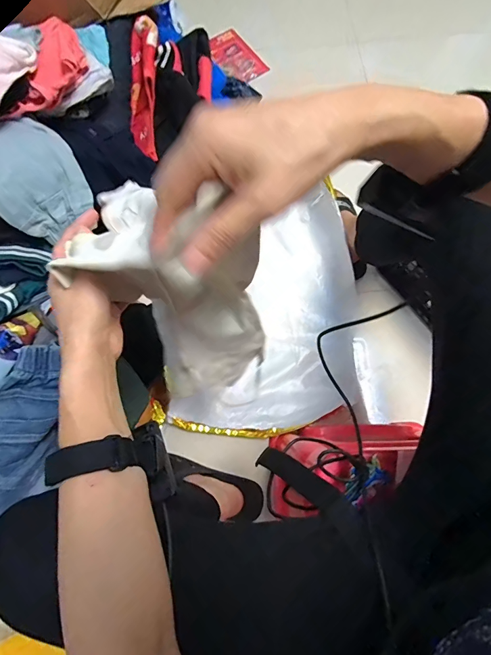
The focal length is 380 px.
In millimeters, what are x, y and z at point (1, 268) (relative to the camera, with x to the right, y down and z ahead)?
(-398, -96, 614)

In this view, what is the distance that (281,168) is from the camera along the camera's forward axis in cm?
20.0

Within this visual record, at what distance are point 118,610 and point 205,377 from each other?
0.382m

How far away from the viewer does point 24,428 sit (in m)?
0.559

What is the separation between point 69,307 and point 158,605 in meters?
0.231

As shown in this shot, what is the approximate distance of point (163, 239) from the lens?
0.763 ft

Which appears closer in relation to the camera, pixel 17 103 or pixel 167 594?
pixel 167 594

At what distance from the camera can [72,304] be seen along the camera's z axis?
0.314m

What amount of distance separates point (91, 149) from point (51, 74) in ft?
0.372

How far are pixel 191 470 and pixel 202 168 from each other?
631 mm

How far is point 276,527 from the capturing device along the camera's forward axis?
38.4 centimetres

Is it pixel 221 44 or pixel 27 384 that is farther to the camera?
pixel 221 44

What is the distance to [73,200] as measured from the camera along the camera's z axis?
0.635 meters

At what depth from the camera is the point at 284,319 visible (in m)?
0.859

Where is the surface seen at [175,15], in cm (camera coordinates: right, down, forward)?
(-20.2, -90.0, 109.0)

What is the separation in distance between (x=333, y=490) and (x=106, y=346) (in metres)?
0.287

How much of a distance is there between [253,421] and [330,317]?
0.288m

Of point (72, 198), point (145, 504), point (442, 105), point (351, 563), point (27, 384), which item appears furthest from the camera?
point (72, 198)

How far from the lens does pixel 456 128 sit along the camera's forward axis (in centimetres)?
21.0

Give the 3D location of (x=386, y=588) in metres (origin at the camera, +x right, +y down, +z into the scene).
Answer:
(0.128, 0.237, 0.343)

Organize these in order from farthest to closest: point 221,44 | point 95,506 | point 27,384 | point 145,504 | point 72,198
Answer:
point 221,44 > point 72,198 > point 27,384 > point 145,504 > point 95,506

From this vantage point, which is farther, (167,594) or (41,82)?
(41,82)

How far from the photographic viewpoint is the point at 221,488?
2.136ft
